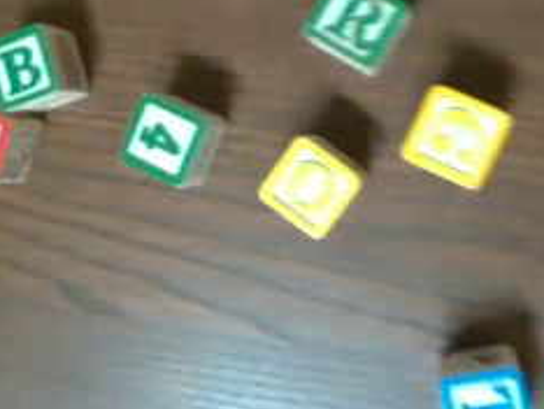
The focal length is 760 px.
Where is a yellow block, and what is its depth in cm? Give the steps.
Pixel: (310, 189)
Opposite edges: (279, 162), (345, 210)
Size in the image = sqrt((345 - 279)^2 + (210 - 162)^2) = 82 px
Physical size: about 3.1 cm
Distance from the camera = focal length * physical size / size in the image = 760 * 3.1 / 82 = 28.7 cm
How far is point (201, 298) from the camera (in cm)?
33.3
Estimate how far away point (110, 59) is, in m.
0.34
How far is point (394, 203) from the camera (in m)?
0.31
